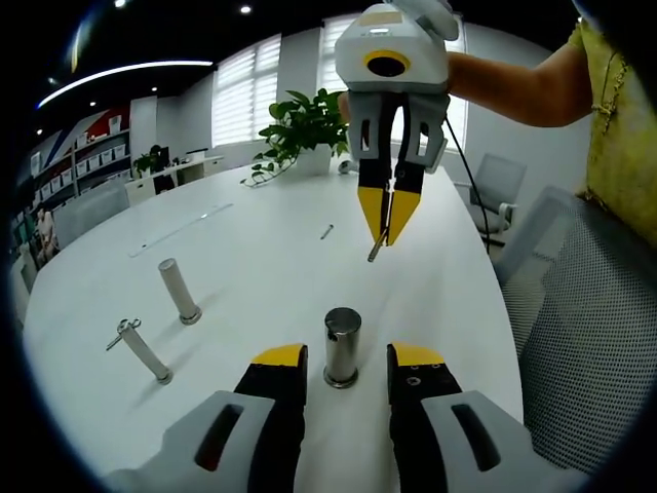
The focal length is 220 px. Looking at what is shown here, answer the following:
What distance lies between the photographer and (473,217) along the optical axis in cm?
132.4

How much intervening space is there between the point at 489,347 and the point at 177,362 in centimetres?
27.9

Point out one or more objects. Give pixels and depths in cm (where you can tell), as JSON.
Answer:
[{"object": "leafy plant", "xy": [303, 123], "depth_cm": 65.9}, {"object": "grey mesh chair", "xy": [575, 340]}, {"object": "loose cotter pin", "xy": [326, 231], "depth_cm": 35.4}]

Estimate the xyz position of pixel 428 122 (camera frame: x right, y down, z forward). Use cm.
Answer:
(6.2, -9.3, 13.0)

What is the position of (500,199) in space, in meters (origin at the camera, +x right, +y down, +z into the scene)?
(1.243, -0.404, 1.358)

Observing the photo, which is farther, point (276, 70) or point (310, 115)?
point (276, 70)

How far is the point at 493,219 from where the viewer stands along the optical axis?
1317 mm

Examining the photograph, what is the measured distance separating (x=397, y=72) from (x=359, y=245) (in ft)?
0.796

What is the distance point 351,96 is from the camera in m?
0.141

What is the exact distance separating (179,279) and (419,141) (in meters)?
0.230

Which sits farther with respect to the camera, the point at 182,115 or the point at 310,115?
the point at 182,115

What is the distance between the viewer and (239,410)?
0.049m

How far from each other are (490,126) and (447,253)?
2217 millimetres

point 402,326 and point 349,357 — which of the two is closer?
point 349,357

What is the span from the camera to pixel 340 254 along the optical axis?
0.294m

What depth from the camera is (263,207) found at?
0.460 meters

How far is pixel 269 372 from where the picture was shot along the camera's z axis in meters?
0.074

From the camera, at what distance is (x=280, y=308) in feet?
0.653
